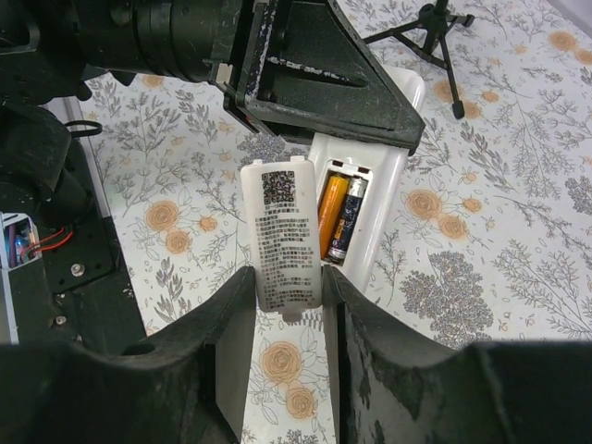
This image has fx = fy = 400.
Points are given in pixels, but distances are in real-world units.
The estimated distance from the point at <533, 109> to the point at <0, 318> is 26.7 inches.
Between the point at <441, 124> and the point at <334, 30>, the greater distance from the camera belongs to the point at <441, 124>.
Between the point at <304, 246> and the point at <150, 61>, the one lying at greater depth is the point at <150, 61>.
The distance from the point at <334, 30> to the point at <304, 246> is 4.5 inches.
